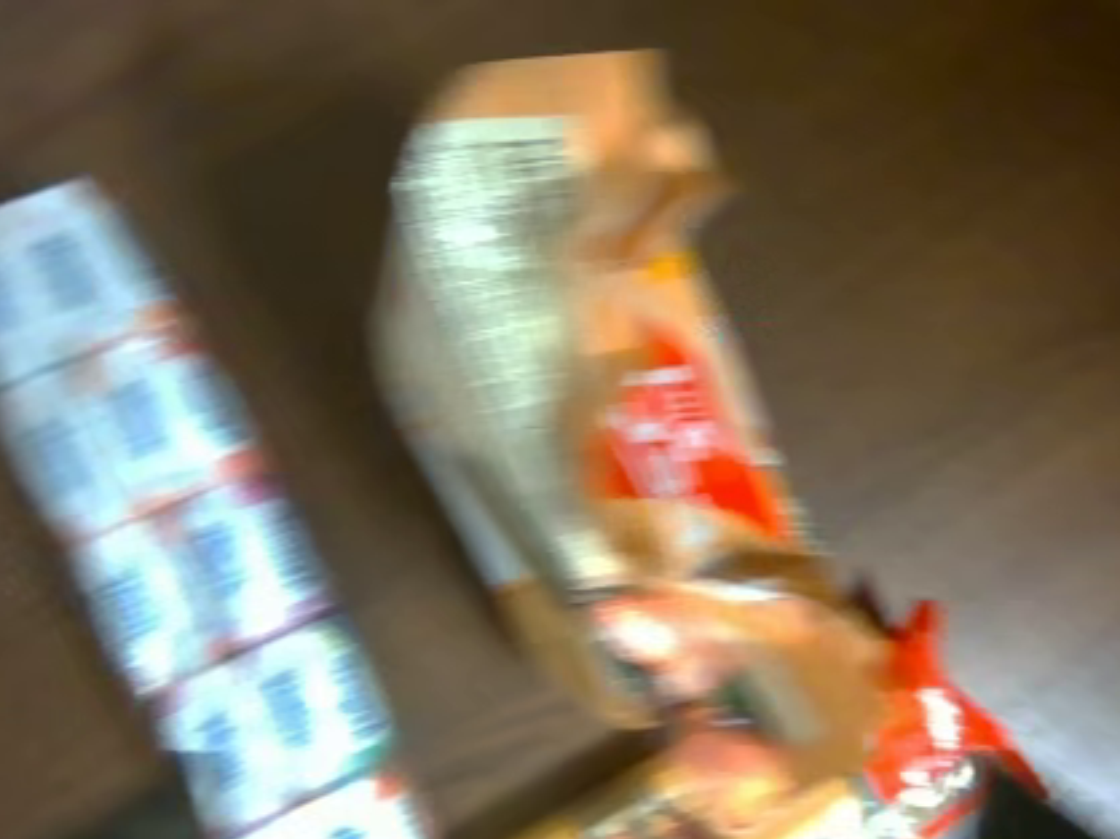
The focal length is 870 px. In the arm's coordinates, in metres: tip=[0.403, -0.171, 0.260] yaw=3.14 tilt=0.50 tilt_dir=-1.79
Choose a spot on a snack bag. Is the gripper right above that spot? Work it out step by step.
Snack bag: pixel (580, 403)
Where the gripper would land: (528, 615)
Offset right in the picture ≈ 0.007 m
Offset up in the picture ≈ 0.059 m
Picture right, in the arm's axes = (cos(yaw), sin(yaw)) = (cos(3.14), sin(3.14)) = (-1.000, 0.002)
Picture up, in the arm's axes = (-sin(yaw), cos(yaw)) = (-0.002, -1.000)
Move = offset right × picture right + offset up × picture up = 0.007 × (-1.000, 0.002) + 0.059 × (-0.002, -1.000) = (-0.007, -0.059) m
New position = tip + move = (0.403, -0.171) + (-0.007, -0.059) = (0.396, -0.230) m
Length of the move = √((-0.007)² + (-0.059)²) = 0.059 m
Lined up (within 0.02 m)? 0.059 ≥ 0.02, so no
